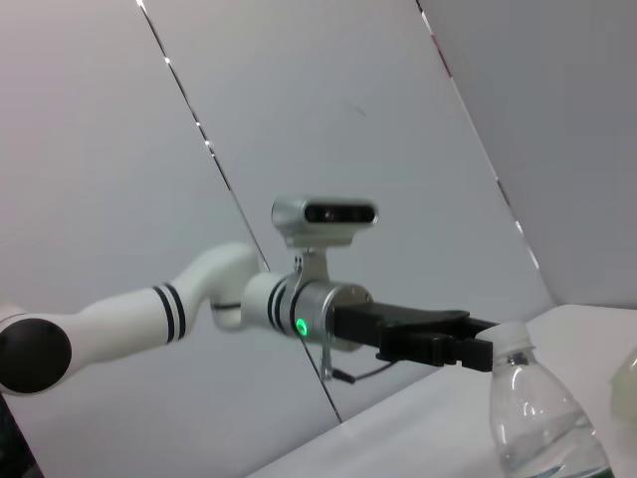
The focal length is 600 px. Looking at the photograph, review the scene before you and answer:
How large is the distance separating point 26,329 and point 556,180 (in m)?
0.703

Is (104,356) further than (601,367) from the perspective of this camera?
No

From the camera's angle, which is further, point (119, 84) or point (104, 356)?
point (119, 84)

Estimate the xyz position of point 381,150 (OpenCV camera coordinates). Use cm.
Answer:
(9.0, -14.3, 95.8)

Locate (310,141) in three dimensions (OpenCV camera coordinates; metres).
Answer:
(-0.024, -0.153, 0.933)

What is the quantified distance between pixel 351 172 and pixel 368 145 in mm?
52

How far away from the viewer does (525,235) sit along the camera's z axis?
995 millimetres

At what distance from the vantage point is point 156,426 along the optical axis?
2.832ft

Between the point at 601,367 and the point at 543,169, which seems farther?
the point at 543,169

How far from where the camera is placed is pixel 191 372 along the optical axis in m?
0.877

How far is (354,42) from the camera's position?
95.7 cm

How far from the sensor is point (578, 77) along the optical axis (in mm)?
750

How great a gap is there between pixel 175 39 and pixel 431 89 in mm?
405

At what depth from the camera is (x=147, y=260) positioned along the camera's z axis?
0.871 m

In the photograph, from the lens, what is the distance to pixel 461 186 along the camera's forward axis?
98.4 cm

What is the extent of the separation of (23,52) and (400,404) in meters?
0.729

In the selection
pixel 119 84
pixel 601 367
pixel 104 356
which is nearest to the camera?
pixel 104 356

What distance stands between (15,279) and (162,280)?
19.2cm

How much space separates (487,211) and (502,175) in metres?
0.062

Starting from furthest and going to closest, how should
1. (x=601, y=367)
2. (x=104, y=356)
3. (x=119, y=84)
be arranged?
(x=119, y=84), (x=601, y=367), (x=104, y=356)

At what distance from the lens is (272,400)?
0.900m

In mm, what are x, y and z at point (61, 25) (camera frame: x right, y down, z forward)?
(-374, -305, 862)

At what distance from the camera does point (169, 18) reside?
897mm
